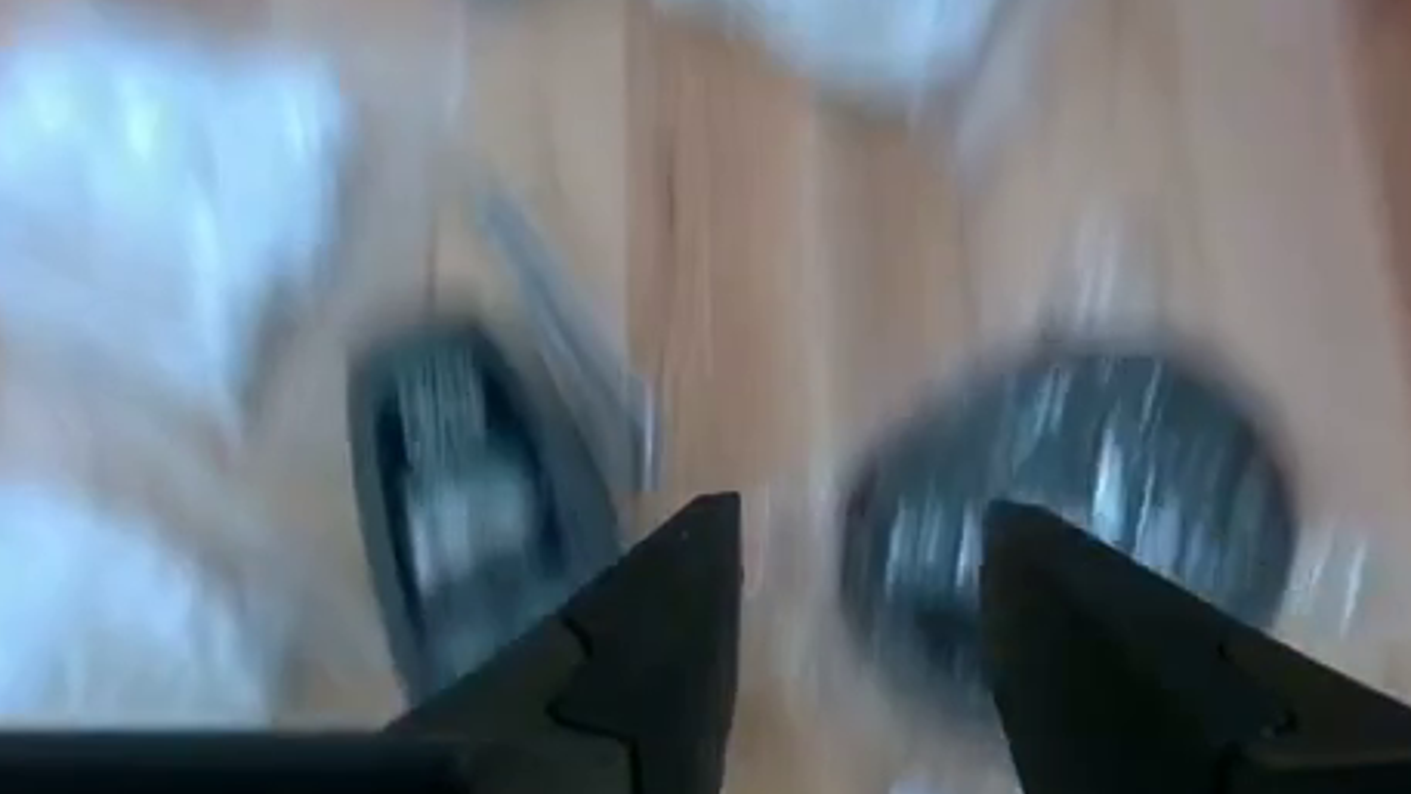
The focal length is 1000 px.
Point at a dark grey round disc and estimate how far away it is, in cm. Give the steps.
Pixel: (1091, 434)
Endpoints: (839, 585), (1270, 451)
Size in pixels = sqrt((1270 - 839)^2 + (585 - 451)^2) = 451 px
Real size ≈ 9.5 cm
Depth = focal length * real size / size in pixels = 1000 * 9.5 / 451 = 21.1 cm
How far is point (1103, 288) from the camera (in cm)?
22.4
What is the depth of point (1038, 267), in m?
0.23
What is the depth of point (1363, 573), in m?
0.21
